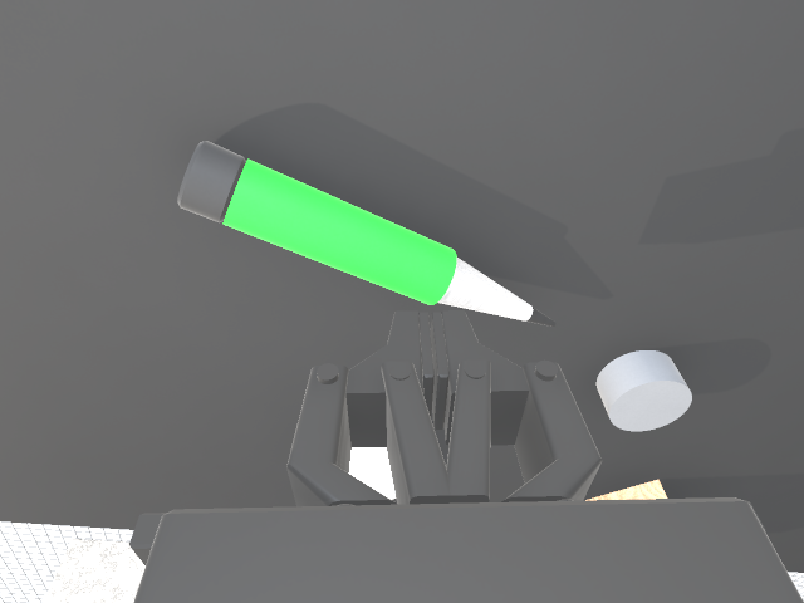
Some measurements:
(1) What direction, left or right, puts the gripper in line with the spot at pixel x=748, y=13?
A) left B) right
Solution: B
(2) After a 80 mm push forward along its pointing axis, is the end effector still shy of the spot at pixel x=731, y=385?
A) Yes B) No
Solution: B
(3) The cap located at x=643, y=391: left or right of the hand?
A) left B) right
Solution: B
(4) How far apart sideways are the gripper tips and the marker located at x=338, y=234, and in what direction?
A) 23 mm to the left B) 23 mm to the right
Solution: A
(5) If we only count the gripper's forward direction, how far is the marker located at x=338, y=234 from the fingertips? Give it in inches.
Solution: 0.7 in
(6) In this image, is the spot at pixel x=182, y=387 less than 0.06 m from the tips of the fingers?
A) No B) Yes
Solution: A
